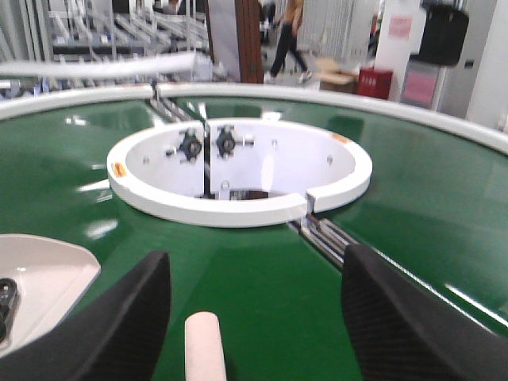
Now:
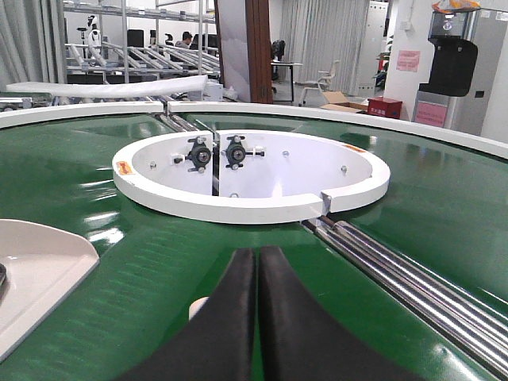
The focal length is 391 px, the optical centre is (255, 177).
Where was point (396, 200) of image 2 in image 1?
[377, 194]
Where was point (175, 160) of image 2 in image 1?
[166, 153]
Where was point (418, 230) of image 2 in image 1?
[395, 227]
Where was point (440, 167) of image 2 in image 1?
[422, 155]
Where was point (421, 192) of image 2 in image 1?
[402, 184]
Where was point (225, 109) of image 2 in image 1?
[214, 92]
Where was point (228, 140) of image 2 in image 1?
[219, 130]
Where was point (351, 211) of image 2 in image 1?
[333, 210]
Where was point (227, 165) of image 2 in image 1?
[217, 154]
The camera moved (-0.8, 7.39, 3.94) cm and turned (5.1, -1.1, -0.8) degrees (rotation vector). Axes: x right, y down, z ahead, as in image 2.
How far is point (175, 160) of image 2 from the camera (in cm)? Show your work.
Match in image 1: (166, 153)
Lens distortion: small
Without the rotation = (166, 153) rotated by (-5.1, 1.1, 0.8) degrees = (174, 187)
Disparity in y = 187 - 160 = 27 px
Pixels from centre = 187 - 177 = 10 px
Depth = (focal length × move down - pixels from centre × move ahead) / disparity = (391 × 7.39 - 10 × 3.94) / 27 = (2889.49 - 39.4) / 27 = 2850.09 / 27 = 105.6 cm
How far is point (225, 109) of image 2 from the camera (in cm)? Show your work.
Match in image 1: (214, 92)
Lens distortion: small
Without the rotation = (214, 92) rotated by (-5.1, 1.1, 0.8) degrees = (223, 127)
Disparity in y = 127 - 109 = 18 px
Pixels from centre = 127 - 177 = -50 px
Depth = (focal length × move down - pixels from centre × move ahead) / disparity = (391 × 7.39 - (-50) × 3.94) / 18 = (2889.49 - (-197)) / 18 = 3086.49 / 18 = 171.5 cm
